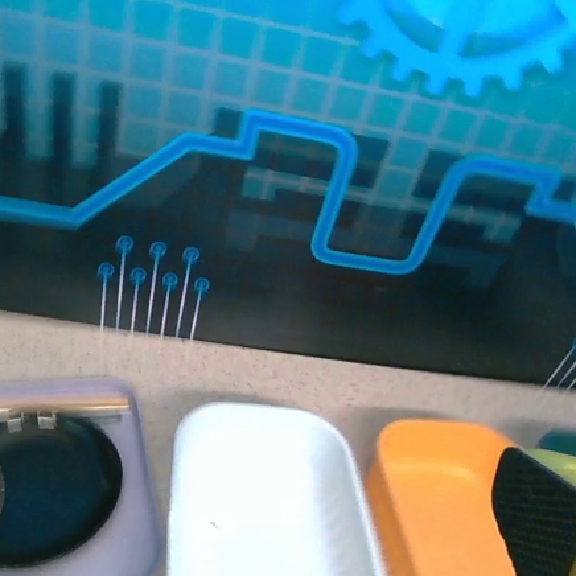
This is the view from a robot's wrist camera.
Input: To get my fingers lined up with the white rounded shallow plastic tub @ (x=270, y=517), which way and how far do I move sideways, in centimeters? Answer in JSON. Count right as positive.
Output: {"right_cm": 2.3}
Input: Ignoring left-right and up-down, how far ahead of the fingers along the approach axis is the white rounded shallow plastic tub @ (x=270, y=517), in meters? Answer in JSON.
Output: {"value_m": 0.257}
